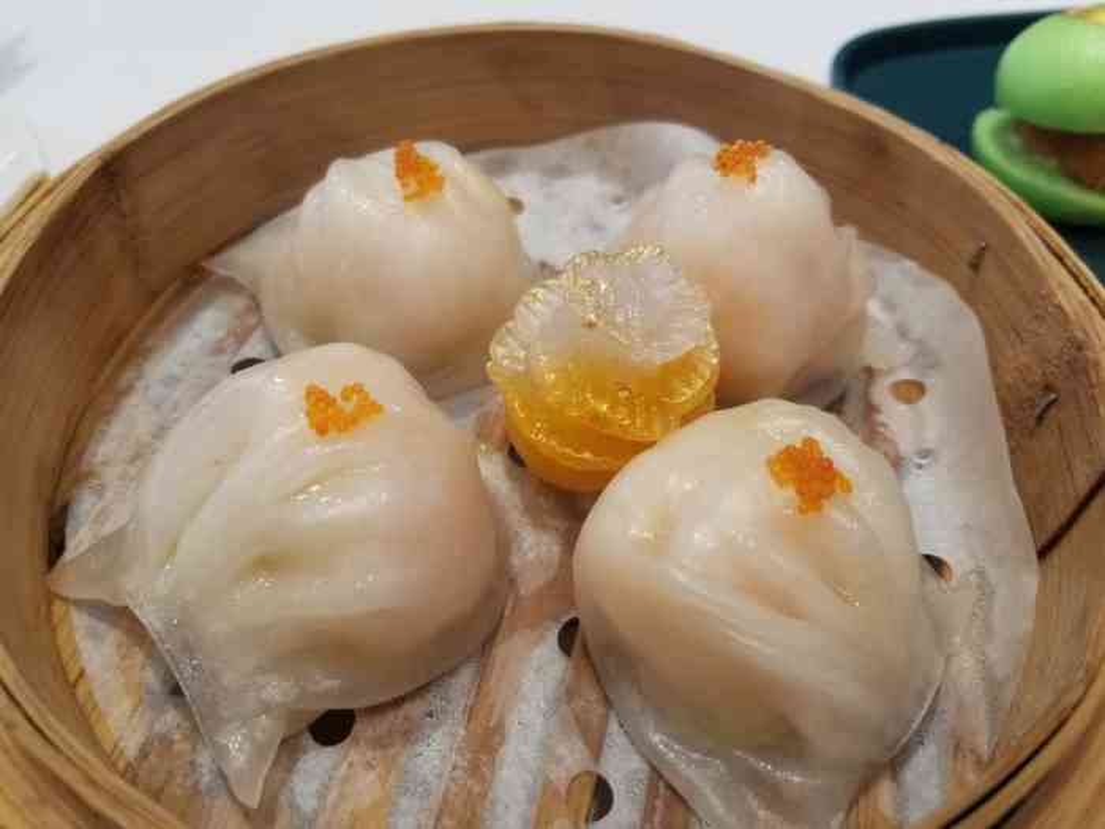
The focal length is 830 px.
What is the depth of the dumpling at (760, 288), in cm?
15.0
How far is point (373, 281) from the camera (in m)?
0.130
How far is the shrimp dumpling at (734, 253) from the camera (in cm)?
15.0
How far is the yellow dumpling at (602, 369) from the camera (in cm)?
13.8
